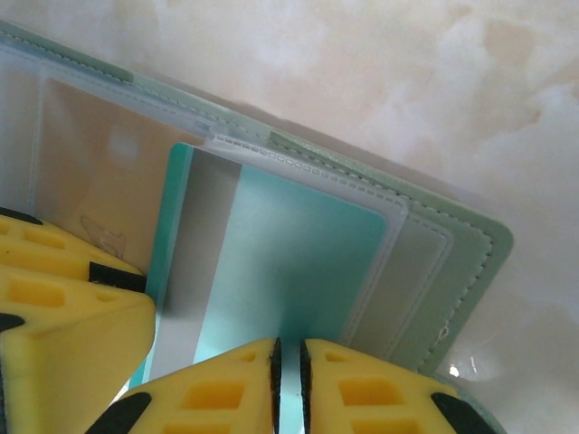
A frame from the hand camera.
pixel (x=330, y=400) z-depth: 0.061 meters
pixel (x=283, y=400) distance to camera: 0.099 meters
distance between pixel (x=330, y=400) and pixel (x=30, y=200): 0.112 meters
nearer of pixel (x=264, y=355) and pixel (x=30, y=200): pixel (x=264, y=355)
pixel (x=180, y=163) z distance from camera: 0.087 meters
3D distance between pixel (x=403, y=337) and pixel (x=348, y=249): 0.026 meters
